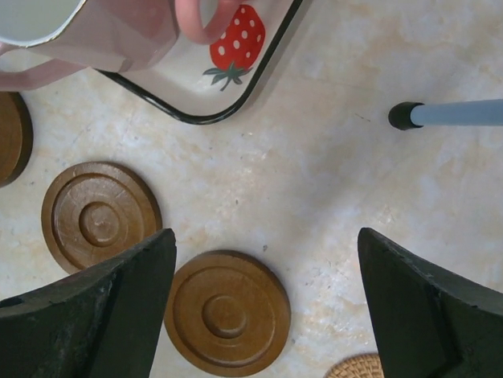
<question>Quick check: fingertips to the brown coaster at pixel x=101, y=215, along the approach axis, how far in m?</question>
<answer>approximately 0.095 meters</answer>
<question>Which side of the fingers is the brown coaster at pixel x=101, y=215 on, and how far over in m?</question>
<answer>left by 0.147 meters</answer>
